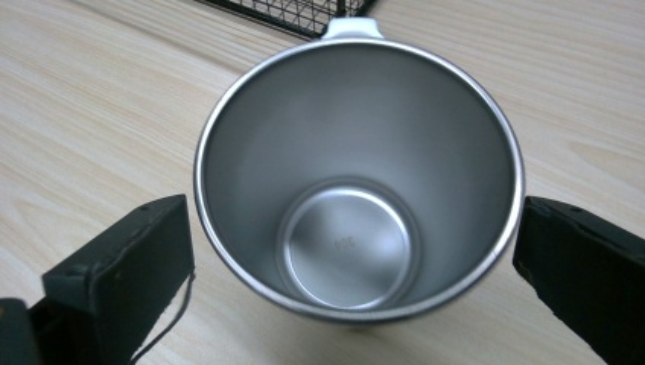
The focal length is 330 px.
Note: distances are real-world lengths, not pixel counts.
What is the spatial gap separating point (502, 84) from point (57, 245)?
0.974ft

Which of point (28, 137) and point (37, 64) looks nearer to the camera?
point (28, 137)

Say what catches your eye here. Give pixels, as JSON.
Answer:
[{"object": "steel cup", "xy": [358, 189]}, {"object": "wire basket", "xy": [294, 15]}]

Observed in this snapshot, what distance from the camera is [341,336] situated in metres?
0.160

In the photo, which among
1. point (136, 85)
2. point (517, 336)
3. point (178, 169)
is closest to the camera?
point (517, 336)

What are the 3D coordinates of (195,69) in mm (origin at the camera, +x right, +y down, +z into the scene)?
(-94, -84, 245)

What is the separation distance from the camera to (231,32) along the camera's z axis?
0.260 meters

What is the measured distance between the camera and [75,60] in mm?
256

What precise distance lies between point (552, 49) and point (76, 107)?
1.131ft

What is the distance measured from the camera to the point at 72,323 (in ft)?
0.178

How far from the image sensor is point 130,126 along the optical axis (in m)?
0.224

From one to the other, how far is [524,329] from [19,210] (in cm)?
29.0

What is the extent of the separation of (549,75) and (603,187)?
0.086 metres

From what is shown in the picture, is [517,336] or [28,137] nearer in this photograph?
[517,336]

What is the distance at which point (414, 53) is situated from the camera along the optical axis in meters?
0.105

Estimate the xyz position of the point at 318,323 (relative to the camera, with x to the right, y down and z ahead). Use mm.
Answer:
(-2, 70, 163)

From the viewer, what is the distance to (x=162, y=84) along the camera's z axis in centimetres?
24.0

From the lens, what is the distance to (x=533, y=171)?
0.639 feet
